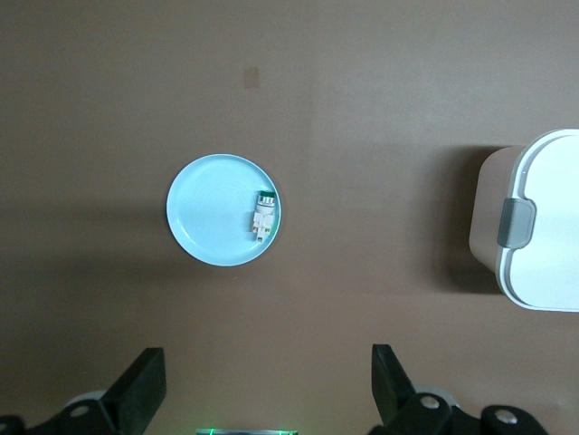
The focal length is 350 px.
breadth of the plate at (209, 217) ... 0.19 m
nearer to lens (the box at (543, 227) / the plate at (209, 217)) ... the box
